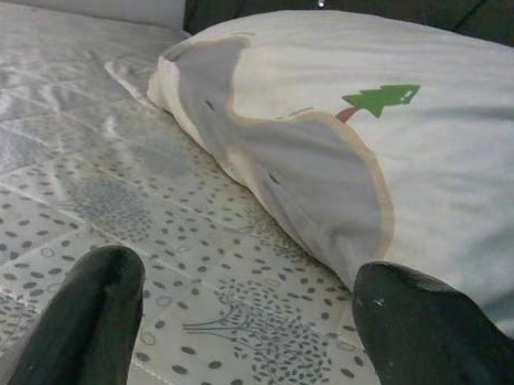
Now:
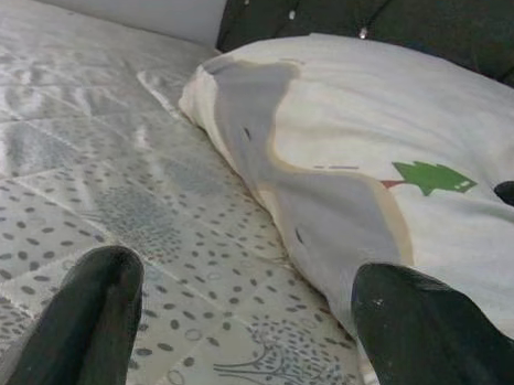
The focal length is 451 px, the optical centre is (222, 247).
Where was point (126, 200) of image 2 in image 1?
[97, 188]
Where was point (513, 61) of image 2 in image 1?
[461, 14]
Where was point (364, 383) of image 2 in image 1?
[324, 330]
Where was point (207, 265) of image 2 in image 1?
[177, 240]
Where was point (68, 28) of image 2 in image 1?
[32, 25]
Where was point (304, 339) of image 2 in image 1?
[269, 296]
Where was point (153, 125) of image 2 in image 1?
[122, 114]
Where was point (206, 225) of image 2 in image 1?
[176, 204]
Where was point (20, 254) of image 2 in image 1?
[0, 246]
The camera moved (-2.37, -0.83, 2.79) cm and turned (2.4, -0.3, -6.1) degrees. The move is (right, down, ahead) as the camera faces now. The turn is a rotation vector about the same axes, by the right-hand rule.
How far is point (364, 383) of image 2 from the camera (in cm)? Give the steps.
Match in image 1: (324, 330)
Lens distortion: small
With the camera's turn undone = (324, 330) rotated by (-2.4, 0.3, 6.1) degrees = (317, 360)
Parallax in x = 317 − 364 = -47 px
Pixels from centre = 317 − 222 = 95 px
Depth = (focal length × move right − pixels from centre × move ahead) ÷ parallax = (451 × (-2.37) − 95 × 2.79) ÷ (-47) = (-1068.87 − 265.05) ÷ (-47) = -1333.92 ÷ (-47) = 28.4 cm
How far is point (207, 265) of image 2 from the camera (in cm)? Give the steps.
Match in image 1: (177, 240)
Lens distortion: small
With the camera's turn undone = (177, 240) rotated by (-2.4, 0.3, 6.1) degrees = (179, 254)
Parallax in x = 179 − 207 = -28 px
Pixels from centre = 179 − 222 = -43 px
Depth = (focal length × move right − pixels from centre × move ahead) ÷ parallax = (451 × (-2.37) − (-43) × 2.79) ÷ (-28) = (-1068.87 − (-119.97)) ÷ (-28) = -948.9 ÷ (-28) = 33.9 cm
